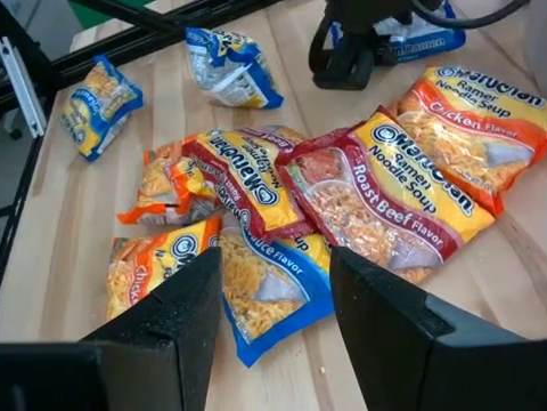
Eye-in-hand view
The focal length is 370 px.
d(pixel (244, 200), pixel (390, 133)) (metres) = 0.131
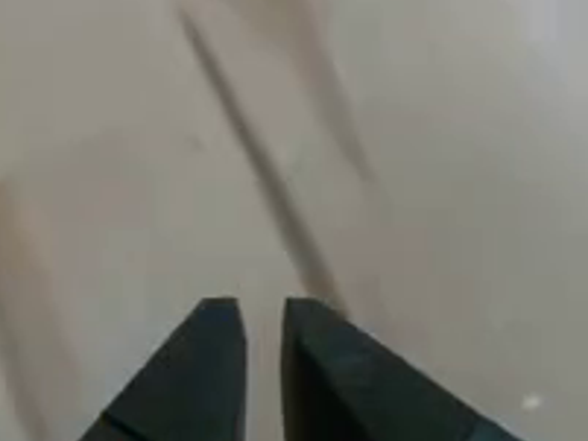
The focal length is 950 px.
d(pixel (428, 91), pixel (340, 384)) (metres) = 0.065
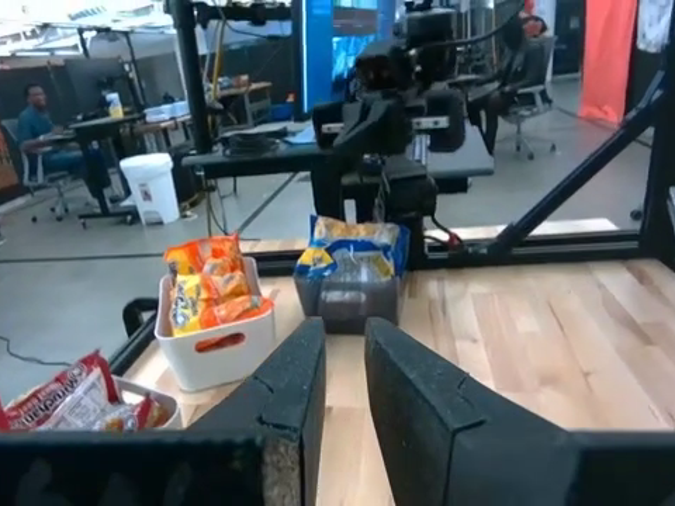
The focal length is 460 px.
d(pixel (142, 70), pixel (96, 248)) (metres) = 2.206
